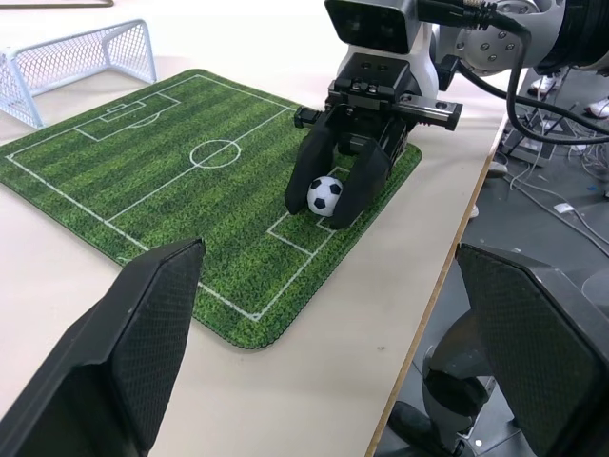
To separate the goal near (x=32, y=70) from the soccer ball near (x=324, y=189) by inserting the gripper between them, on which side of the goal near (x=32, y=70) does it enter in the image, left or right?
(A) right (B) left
(A) right
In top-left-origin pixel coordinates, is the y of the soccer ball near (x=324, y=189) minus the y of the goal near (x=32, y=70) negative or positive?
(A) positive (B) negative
(A) positive
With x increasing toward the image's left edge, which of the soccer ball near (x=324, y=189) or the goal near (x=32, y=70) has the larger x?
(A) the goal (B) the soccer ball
(A) the goal
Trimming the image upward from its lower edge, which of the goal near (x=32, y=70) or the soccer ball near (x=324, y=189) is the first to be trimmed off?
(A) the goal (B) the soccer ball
(B) the soccer ball
